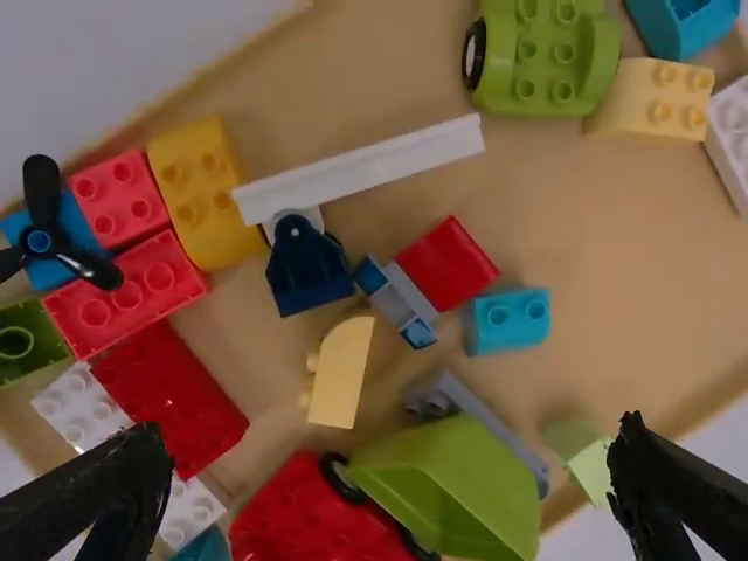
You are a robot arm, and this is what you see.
Operator: Suppose you stand behind the camera facing the same way. Which shoulder, left or right, is the yellow studded block at x=195, y=168 closer to?
a: left
b: right
Robot: a
Operator: Which side of the green block at x=448, y=479, left or right in the camera view, faces away from the yellow studded block at x=195, y=168?
a: left
b: right
Robot: b
Operator: If you cropped rows off the top of the photo one at a time, which of the green block at x=448, y=479 or the yellow studded block at x=195, y=168 would disappear first?
a: the yellow studded block
b: the green block
Robot: a
